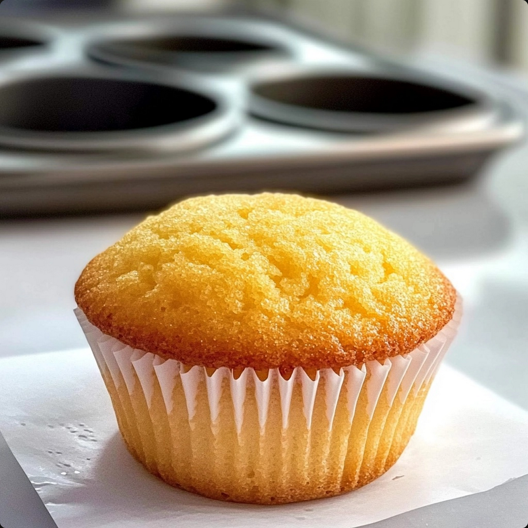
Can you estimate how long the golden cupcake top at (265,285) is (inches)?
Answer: 2.6 inches
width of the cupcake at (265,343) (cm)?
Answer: 6.3 centimeters
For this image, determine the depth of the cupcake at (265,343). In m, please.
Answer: 0.212 meters
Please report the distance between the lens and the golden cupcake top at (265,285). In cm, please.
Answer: 21.8 centimeters
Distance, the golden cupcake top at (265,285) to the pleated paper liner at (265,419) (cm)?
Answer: 2.3 centimeters
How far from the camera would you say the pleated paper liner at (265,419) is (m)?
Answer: 0.220 meters
